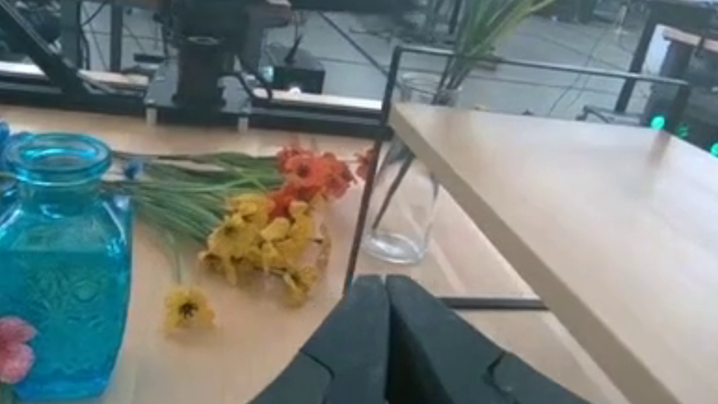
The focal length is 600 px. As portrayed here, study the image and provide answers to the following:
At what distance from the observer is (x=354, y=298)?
9.4 cm

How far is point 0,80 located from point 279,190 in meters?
0.419

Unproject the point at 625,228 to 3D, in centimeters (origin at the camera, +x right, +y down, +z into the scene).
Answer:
(10.4, 1.0, 24.2)

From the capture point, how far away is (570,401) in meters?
0.066

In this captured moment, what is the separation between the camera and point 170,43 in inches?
26.79

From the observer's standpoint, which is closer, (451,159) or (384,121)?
(451,159)

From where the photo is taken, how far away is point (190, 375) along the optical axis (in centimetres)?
32.8

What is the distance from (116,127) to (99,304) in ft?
1.412

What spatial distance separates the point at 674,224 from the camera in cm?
25.4

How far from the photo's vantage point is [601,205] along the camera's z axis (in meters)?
0.260

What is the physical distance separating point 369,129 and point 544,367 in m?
0.436

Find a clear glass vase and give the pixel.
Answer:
[404,209]

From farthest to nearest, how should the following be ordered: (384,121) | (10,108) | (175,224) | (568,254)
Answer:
(10,108), (175,224), (384,121), (568,254)

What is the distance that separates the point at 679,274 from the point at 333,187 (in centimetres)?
33.7

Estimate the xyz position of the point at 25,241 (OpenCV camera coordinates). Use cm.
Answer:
(-14.3, 1.7, 24.8)

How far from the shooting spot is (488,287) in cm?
47.9

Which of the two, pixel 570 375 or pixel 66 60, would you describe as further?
pixel 66 60

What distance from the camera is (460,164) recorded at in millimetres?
278
